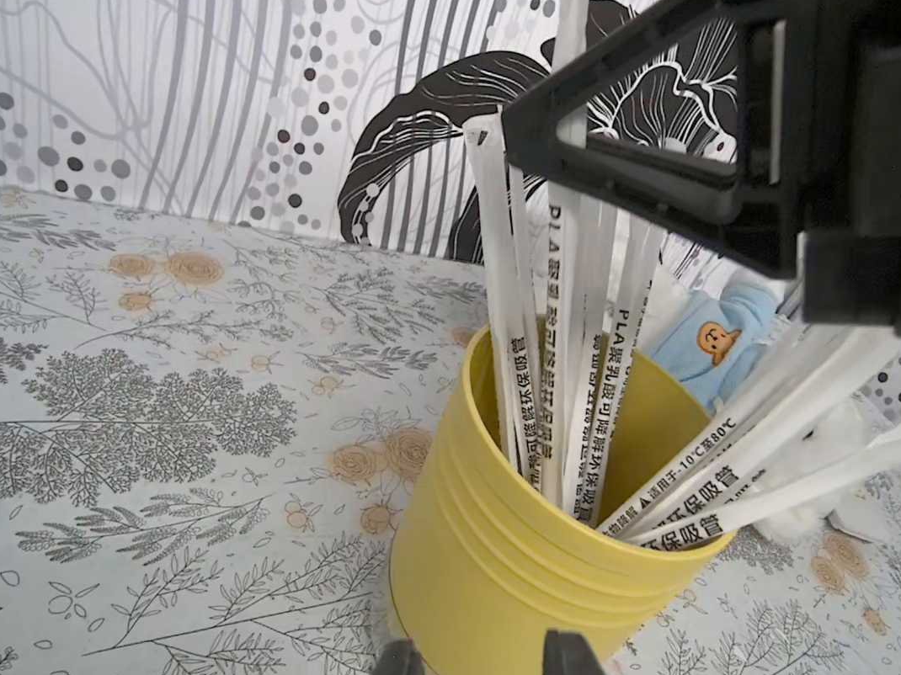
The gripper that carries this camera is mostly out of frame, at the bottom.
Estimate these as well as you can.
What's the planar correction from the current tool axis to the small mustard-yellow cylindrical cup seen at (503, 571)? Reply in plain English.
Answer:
The in-plane displacement from the gripper axis to the small mustard-yellow cylindrical cup seen at (503, 571) amounts to 9 mm right and 65 mm down.
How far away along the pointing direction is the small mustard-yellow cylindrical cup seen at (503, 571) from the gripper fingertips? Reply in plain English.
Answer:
Along the gripper's pointing direction, the small mustard-yellow cylindrical cup seen at (503, 571) lies ahead of the fingertips by 77 mm.
